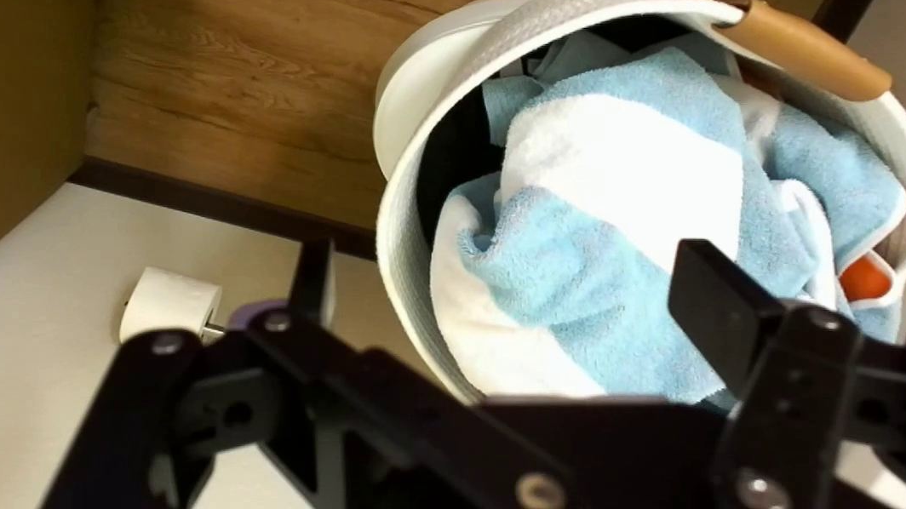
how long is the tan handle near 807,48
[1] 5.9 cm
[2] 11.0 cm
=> [2]
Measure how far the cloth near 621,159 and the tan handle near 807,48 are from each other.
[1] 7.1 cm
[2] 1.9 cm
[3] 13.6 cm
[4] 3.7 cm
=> [3]
